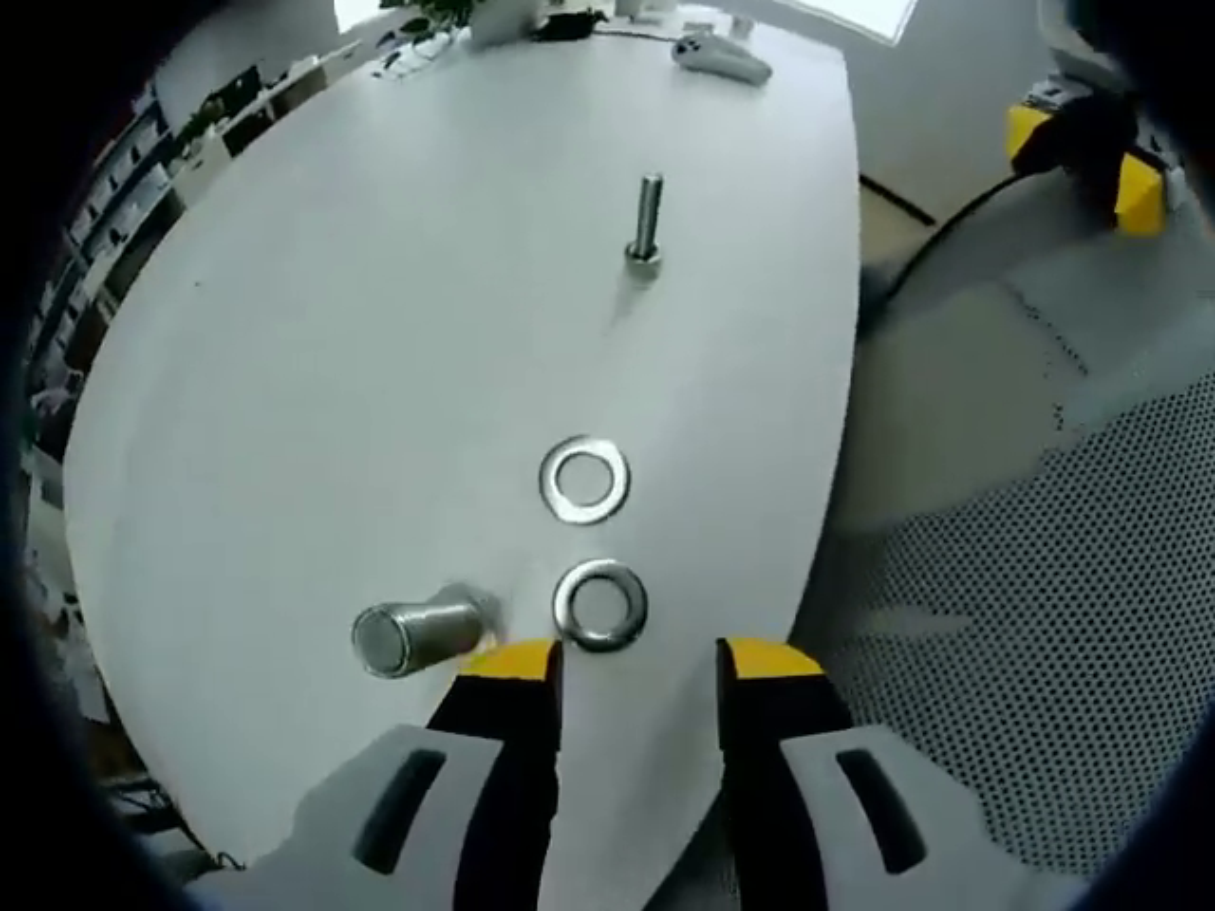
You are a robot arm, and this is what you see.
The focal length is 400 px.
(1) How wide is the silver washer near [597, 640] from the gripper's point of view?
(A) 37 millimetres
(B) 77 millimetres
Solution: (A)
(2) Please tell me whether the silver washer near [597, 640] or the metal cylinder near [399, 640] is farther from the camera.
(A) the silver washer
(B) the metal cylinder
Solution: (A)
